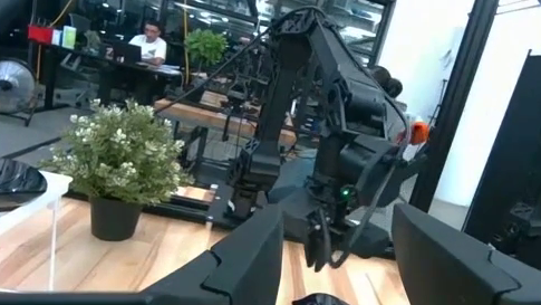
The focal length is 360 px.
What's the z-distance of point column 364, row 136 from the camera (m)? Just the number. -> 0.4
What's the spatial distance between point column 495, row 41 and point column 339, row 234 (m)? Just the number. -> 3.7
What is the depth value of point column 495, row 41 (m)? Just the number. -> 3.2
